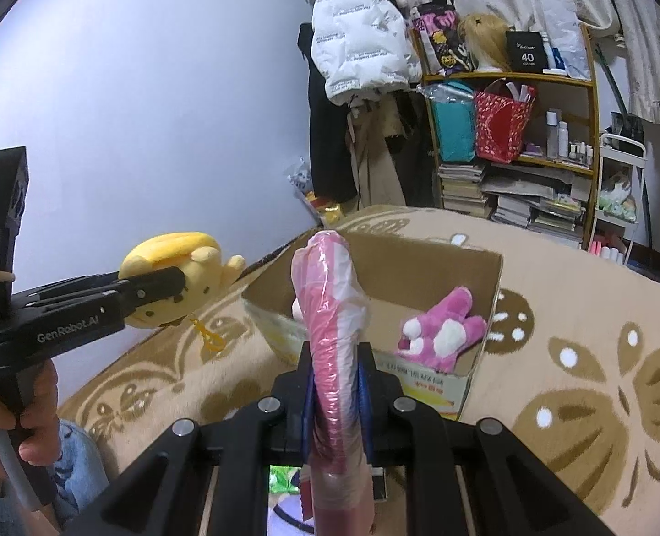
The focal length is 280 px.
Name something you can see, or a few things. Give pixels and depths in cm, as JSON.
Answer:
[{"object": "box", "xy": [488, 277], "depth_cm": 26.2}, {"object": "pink plastic-wrapped soft roll", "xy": [332, 304], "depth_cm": 10.6}]

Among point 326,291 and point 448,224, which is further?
point 448,224

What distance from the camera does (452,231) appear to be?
19.99 inches

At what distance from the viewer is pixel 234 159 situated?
1146mm

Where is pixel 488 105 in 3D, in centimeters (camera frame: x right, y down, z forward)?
(54.0, -56.4, 73.9)

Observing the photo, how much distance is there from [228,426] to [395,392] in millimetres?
51

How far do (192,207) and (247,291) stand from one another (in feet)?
3.245

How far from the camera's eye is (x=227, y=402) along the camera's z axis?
0.312m

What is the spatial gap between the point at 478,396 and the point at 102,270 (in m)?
1.311

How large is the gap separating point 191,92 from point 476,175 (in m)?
1.230

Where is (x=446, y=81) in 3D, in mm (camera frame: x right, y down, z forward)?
(446, -729, 852)

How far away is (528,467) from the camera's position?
0.040m

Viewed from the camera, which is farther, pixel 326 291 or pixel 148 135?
pixel 148 135

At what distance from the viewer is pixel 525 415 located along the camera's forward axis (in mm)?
201

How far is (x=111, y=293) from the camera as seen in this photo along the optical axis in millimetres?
102

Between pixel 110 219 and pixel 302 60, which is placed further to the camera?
pixel 302 60

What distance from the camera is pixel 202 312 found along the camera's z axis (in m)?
0.503

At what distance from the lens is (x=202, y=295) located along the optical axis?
19.0 centimetres
